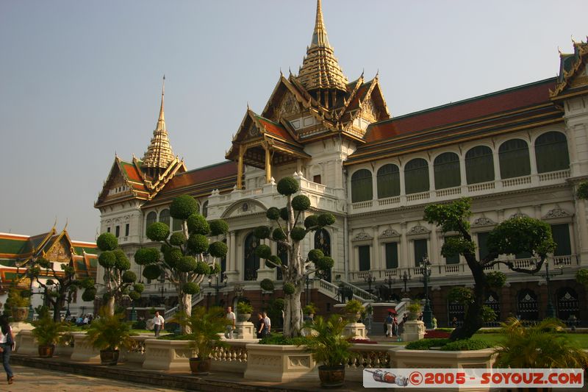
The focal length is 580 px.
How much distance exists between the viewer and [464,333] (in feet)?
39.7

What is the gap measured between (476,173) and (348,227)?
871 cm

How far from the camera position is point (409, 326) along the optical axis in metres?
21.5

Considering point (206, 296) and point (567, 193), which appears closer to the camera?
point (567, 193)

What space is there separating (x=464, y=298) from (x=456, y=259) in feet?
60.2

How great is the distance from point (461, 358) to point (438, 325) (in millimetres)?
21337

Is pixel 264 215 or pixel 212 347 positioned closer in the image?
pixel 212 347

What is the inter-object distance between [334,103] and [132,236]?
903 inches

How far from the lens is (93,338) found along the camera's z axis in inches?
639

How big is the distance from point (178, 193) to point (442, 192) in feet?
87.3

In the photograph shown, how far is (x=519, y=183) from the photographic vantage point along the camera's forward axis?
102ft

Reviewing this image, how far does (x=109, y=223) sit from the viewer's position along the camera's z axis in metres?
56.5

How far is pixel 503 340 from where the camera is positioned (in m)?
10.1

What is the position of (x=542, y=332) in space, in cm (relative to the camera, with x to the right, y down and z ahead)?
(419, 231, 975)

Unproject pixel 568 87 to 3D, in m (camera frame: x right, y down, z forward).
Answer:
(14.06, -5.57, 29.55)

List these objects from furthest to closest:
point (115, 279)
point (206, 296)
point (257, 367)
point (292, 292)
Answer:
point (206, 296) → point (115, 279) → point (292, 292) → point (257, 367)

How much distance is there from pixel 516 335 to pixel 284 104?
3528 centimetres

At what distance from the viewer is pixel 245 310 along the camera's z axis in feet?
86.6

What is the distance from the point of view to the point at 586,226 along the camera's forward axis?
90.3 feet

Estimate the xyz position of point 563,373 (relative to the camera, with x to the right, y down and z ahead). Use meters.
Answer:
(4.29, 2.82, 9.20)

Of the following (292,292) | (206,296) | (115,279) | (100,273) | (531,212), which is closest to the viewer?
(292,292)

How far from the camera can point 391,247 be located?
35.2 meters

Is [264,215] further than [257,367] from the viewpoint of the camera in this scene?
Yes
